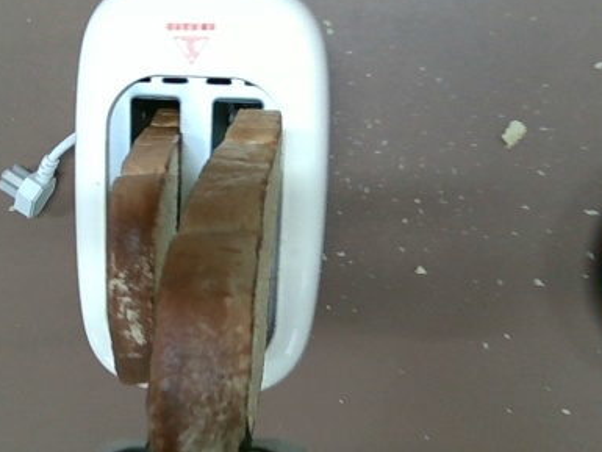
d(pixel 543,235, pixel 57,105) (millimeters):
380
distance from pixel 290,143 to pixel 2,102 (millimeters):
275
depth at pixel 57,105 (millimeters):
444
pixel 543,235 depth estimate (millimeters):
470
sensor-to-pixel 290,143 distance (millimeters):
295
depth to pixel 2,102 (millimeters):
443
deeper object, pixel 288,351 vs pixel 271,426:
pixel 271,426
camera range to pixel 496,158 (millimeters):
456
